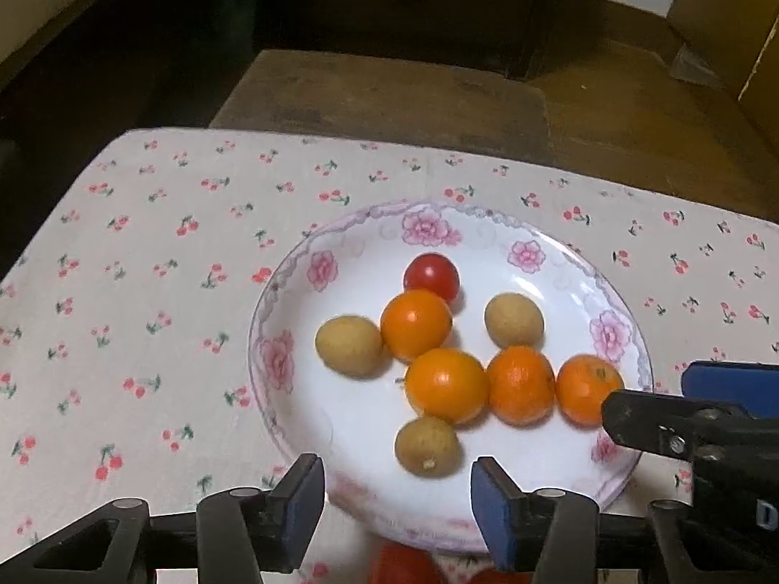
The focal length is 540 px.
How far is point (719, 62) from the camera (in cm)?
94.0
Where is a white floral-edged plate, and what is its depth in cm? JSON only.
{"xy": [348, 266], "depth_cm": 27.2}
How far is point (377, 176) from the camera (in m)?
0.345
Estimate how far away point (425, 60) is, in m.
0.949
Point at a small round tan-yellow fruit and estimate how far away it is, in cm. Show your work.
Position in the image: (348, 343)
Edge pixels: (315, 346), (382, 346)
Apparent size = 382 - 315 = 67 px
True size ≈ 2.9 cm
Distance = focal length × true size / apparent size = 540 × 2.9 / 67 = 23.4 cm
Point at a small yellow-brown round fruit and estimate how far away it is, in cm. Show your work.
Position in the image: (428, 448)
Edge pixels: (399, 462), (456, 435)
Apparent size = √((456 - 399)² + (462 - 435)²) = 63 px
True size ≈ 2.5 cm
Distance = focal length × true size / apparent size = 540 × 2.5 / 63 = 21.4 cm
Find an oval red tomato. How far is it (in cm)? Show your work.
Position in the image: (432, 272)
Edge pixels: (408, 267), (460, 284)
Apparent size = √((460 - 408)² + (284 - 267)²) = 55 px
True size ≈ 2.7 cm
Distance = focal length × true size / apparent size = 540 × 2.7 / 55 = 26.5 cm
